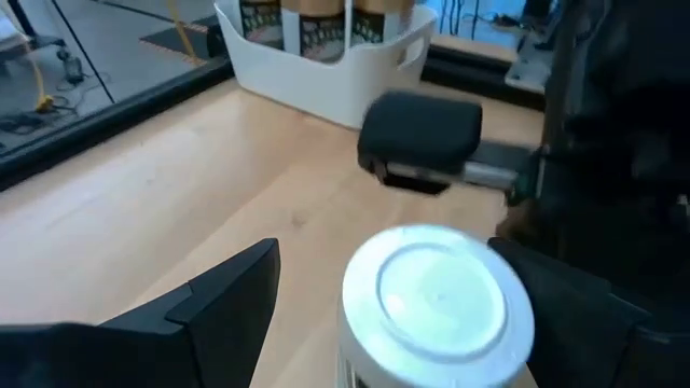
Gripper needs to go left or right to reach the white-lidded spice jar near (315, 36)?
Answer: left
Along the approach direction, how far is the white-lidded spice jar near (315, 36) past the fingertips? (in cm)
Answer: 24.0 cm
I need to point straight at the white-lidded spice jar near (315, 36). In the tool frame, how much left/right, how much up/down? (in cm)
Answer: left 4.0 cm; up 8.5 cm
